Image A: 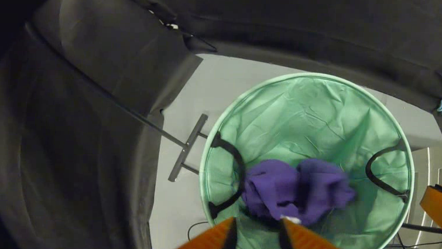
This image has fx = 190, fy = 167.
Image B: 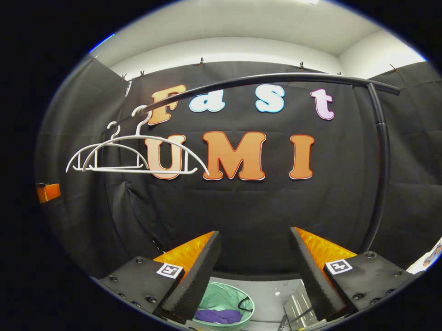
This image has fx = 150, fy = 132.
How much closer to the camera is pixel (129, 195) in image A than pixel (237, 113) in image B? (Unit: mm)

127 mm

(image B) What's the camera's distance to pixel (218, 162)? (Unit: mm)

About 875 mm

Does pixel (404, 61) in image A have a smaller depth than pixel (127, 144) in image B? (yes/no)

Yes

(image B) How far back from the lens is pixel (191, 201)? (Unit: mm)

About 924 mm

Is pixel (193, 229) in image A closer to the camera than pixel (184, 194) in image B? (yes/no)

Yes

